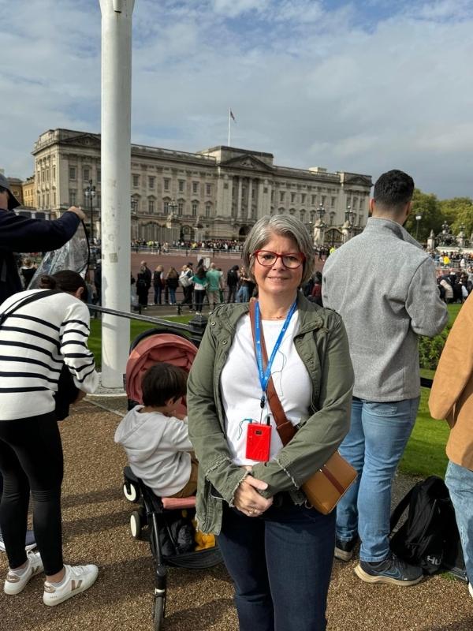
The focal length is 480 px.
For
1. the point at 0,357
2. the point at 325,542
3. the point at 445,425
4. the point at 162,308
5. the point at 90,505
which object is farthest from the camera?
the point at 162,308

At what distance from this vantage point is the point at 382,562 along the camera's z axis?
8.82 ft

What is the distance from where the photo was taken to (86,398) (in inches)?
230

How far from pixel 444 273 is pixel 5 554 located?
29655 millimetres

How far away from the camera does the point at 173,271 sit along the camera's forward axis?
18750 millimetres

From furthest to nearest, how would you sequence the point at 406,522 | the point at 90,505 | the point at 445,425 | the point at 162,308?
the point at 162,308, the point at 445,425, the point at 90,505, the point at 406,522

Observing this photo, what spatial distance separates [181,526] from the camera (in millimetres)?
2691

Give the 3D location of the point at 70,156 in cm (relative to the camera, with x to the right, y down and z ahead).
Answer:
(-2610, -2498, 7600)

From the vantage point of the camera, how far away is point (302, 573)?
1.68 m

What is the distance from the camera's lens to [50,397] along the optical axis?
230 cm

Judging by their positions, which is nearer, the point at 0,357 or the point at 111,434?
the point at 0,357

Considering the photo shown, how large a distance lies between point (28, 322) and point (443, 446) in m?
5.31

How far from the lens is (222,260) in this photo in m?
43.8

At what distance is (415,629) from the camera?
7.79 ft

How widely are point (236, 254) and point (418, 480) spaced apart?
5062cm

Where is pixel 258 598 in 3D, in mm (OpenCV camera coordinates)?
(86, 1083, 1852)

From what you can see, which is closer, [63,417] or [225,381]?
[225,381]

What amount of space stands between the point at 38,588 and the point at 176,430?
1144 millimetres

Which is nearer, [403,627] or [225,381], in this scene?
[225,381]

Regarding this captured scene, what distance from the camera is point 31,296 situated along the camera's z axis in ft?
7.34

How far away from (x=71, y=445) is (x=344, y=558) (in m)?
2.71

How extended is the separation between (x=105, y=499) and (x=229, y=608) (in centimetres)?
143

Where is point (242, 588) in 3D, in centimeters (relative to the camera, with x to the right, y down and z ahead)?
(2, 104, 184)
